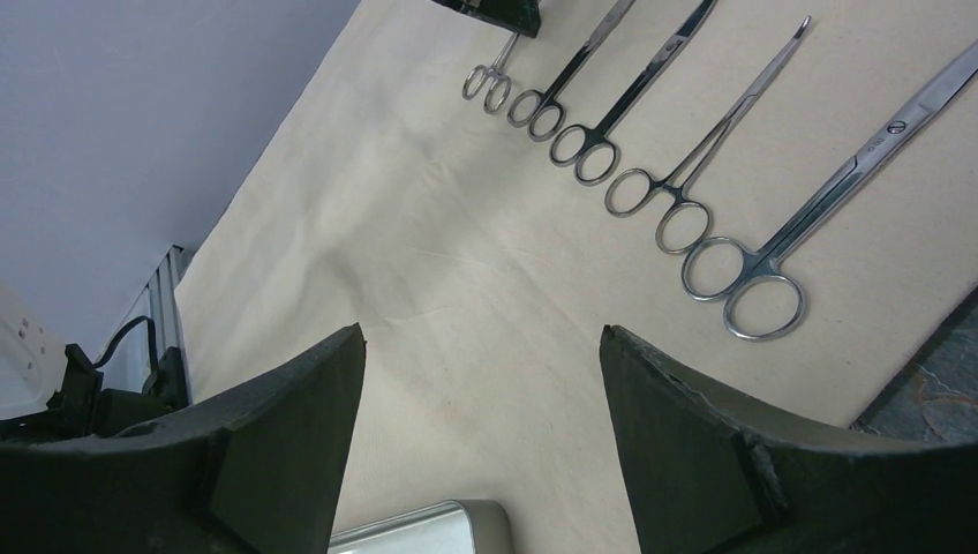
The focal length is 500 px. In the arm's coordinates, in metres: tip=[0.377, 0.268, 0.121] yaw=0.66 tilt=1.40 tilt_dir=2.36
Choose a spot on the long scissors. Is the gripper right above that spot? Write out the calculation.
Long scissors: at (544, 98)
Going straight down, the gripper lands at: (621, 401)
Error right in the image ≈ -0.025 m
Error up in the image ≈ 0.202 m
Image right, in the arm's axes = (cos(yaw), sin(yaw)) = (cos(0.66), sin(0.66)) = (0.790, 0.613)
Image up, in the arm's axes = (-sin(yaw), cos(yaw)) = (-0.613, 0.790)
Move = error right * image right + error up * image up = -0.025 * (0.790, 0.613) + 0.202 * (-0.613, 0.790) = (-0.144, 0.144) m
New position = tip + move = (0.377, 0.268) + (-0.144, 0.144) = (0.233, 0.412) m
Distance to move = sqrt((-0.144)^2 + 0.144^2) = 0.204 m
Lined up (within 0.02 m)? 0.204 >= 0.02, so no
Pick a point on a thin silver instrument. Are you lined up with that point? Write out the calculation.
Thin silver instrument: at (483, 74)
Going straight down, the gripper lands at: (621, 401)
Error right in the image ≈ -0.076 m
Error up in the image ≈ 0.259 m
Image right, in the arm's axes = (cos(yaw), sin(yaw)) = (cos(0.66), sin(0.66)) = (0.790, 0.613)
Image up, in the arm's axes = (-sin(yaw), cos(yaw)) = (-0.613, 0.790)
Move = error right * image right + error up * image up = -0.076 * (0.790, 0.613) + 0.259 * (-0.613, 0.790) = (-0.219, 0.158) m
New position = tip + move = (0.377, 0.268) + (-0.219, 0.158) = (0.158, 0.426) m
Distance to move = sqrt((-0.219)^2 + 0.158^2) = 0.270 m
Lined up (within 0.02 m)? 0.270 >= 0.02, so no
